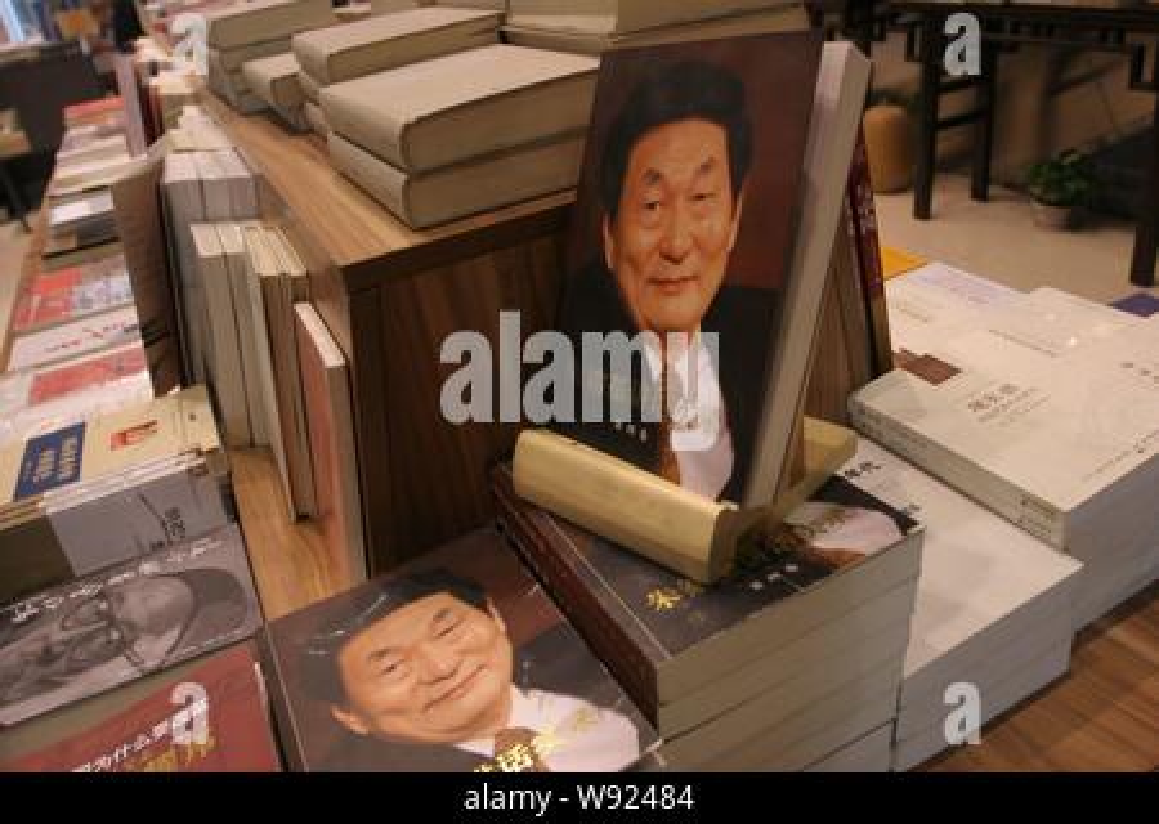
Of the small paperback book at x=449, y=675 and the cream colored book at x=330, y=441, which is a longer way from the camera?
Options: the cream colored book | the small paperback book
the cream colored book
How far does the camera sit from the book at x=730, y=614?
Options: 0.339 metres | 0.673 metres | 0.478 metres
0.673 metres
